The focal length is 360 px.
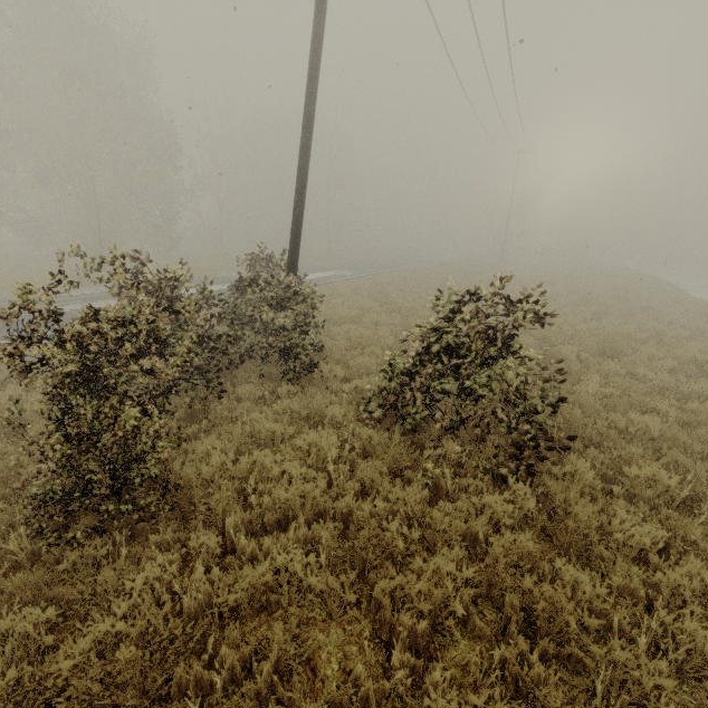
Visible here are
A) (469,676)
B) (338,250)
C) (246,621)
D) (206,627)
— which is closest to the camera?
(469,676)

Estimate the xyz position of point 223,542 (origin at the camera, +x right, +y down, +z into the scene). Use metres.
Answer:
(-1.60, 2.31, 4.38)

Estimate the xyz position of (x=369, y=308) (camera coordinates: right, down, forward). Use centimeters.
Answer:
(61, -183, 1438)

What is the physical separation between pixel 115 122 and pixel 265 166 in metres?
21.7

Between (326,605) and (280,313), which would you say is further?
(280,313)

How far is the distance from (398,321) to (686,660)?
1094cm

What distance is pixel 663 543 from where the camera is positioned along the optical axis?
161 inches

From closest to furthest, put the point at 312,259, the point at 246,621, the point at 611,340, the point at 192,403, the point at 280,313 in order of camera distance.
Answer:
1. the point at 246,621
2. the point at 192,403
3. the point at 280,313
4. the point at 611,340
5. the point at 312,259

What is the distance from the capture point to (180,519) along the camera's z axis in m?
4.60

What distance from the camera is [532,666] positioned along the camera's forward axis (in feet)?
10.0

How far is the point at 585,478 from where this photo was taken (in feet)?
16.4

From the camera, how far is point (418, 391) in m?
5.72

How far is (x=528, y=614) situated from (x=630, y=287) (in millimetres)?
28440

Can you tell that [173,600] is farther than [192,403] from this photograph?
No

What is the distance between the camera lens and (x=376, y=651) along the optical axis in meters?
3.30

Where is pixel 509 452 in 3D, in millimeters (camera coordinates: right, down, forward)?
(2612, 1652, 5989)

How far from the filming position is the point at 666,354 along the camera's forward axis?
37.5 ft

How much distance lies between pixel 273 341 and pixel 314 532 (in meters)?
4.29

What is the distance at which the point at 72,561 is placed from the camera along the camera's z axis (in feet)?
13.3

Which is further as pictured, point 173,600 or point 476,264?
point 476,264
